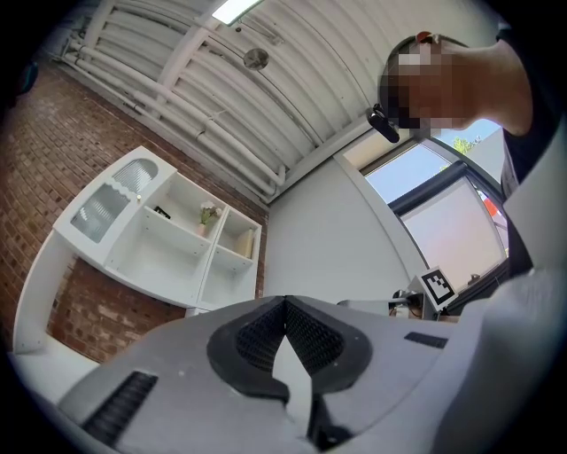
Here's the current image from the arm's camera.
Can you tell how far the point at (361, 270) is from the camera?
1. 0.689 m
2. 0.228 m
3. 0.396 m
4. 0.131 m
1

Checking: how far is the point at (398, 256) from my camera right now?
1. 0.243 m
2. 0.375 m
3. 0.579 m
4. 0.157 m
3

In the actual world, the point at (332, 293) is how far from the point at (283, 235)?
1. 1.373 m
2. 0.780 m
3. 2.414 m
4. 0.444 m
2

How far away does the point at (332, 293) sit from the point where this was shot?
1. 0.738 m
2. 0.162 m
3. 0.268 m
4. 0.445 m
1

Need depth of the point at (283, 235) from the camera.
1. 0.664 m
2. 1.381 m
2

